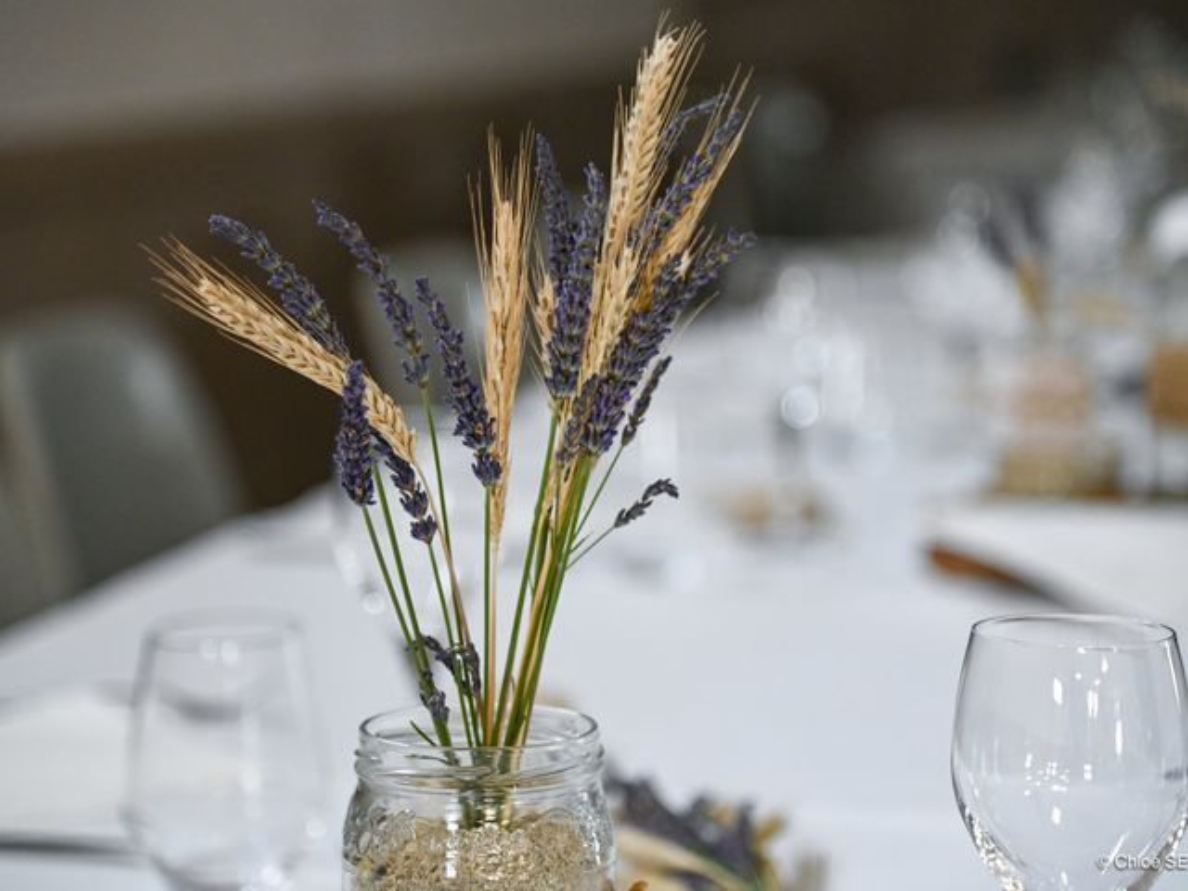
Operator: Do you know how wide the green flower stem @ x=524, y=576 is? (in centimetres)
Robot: 0.2 cm
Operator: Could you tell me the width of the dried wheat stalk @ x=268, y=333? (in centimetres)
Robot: 1.3 cm
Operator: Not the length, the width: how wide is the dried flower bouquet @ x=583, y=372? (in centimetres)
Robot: 15.8 cm
